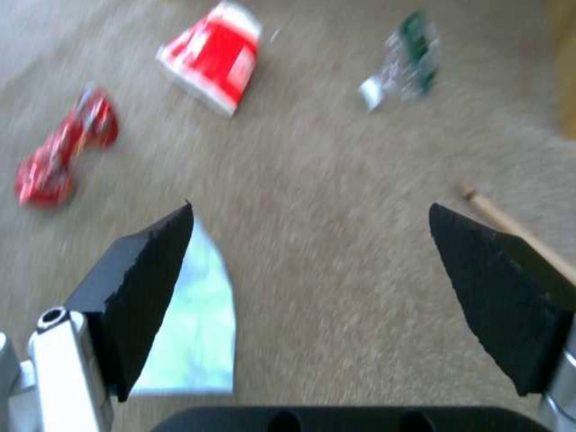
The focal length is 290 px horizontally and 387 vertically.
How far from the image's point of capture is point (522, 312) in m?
0.08

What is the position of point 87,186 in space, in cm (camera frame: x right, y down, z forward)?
(-23.0, -2.4, 32.8)

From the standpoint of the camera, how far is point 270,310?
269 mm

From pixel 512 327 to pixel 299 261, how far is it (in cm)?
21.6

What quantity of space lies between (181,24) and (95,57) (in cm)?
13.6

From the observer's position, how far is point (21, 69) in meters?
0.42

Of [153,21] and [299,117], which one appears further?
[153,21]

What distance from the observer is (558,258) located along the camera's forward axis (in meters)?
0.29

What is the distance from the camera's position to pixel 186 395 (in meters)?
0.23

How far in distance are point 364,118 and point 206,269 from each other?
251 mm

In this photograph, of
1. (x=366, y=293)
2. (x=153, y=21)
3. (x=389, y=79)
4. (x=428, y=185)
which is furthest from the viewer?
(x=153, y=21)

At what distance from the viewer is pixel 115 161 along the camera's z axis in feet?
1.13

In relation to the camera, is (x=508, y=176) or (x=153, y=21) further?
(x=153, y=21)

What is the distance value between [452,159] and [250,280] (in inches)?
10.49

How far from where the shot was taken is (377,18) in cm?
48.0

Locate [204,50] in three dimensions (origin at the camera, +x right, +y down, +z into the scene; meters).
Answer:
(-0.113, -0.169, 0.393)

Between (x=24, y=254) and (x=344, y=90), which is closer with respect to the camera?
(x=24, y=254)

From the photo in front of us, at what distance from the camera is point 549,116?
1.252 ft

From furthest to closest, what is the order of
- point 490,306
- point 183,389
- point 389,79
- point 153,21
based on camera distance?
point 153,21 → point 389,79 → point 183,389 → point 490,306

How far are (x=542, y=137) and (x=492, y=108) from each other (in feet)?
0.21

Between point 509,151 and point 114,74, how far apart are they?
54.1 cm

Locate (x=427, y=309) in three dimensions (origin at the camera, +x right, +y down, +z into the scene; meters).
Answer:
(0.133, 0.067, 0.269)

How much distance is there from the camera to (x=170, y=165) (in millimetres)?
342
